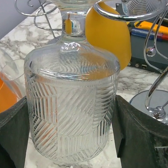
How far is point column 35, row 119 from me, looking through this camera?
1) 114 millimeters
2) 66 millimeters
1) 114 millimeters

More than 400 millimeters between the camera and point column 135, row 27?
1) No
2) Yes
2) Yes

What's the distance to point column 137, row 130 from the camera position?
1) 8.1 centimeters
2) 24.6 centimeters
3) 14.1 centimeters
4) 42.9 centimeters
1) 8.1 centimeters

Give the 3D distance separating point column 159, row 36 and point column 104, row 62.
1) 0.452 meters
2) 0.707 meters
1) 0.452 meters

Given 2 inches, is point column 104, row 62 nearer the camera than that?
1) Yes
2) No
2) No

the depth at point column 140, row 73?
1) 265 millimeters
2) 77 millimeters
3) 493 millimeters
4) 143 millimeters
3) 493 millimeters

